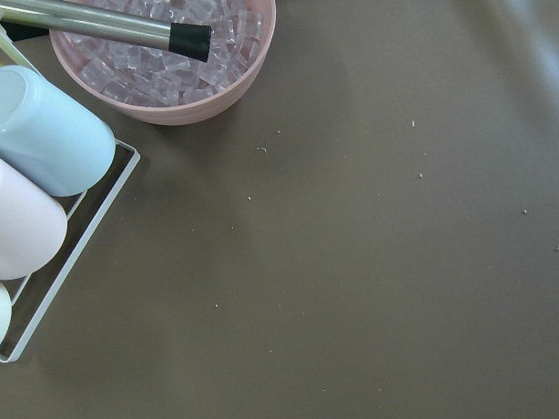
**Question:** Is the camera more than 100 centimetres away from the spot at (215, 192)?
**Answer:** no

**Question:** Give me the range from the camera to the spot at (221, 164). In cm, please.
**Answer:** 43.9 centimetres

**Question:** Depth estimate for the spot at (439, 269), please. In cm, please.
**Answer:** 41.8 centimetres

**Question:** is the spot at (360, 297) closer than 100 centimetres to the camera
**Answer:** yes

**Question:** Tell me how far into the scene the spot at (103, 412) sits, measured from the camera. In cm, please.
**Answer:** 37.6 centimetres

**Question:** The spot at (173, 324) — depth, in cm?
**Answer:** 39.7 centimetres

**Question:** what's the real distance the spot at (360, 297) to the spot at (439, 269)
In cm, please.
**Answer:** 8.5 centimetres

**Question:** what is distance of the spot at (499, 250) to the camera
In cm, please.
**Answer:** 42.5 centimetres

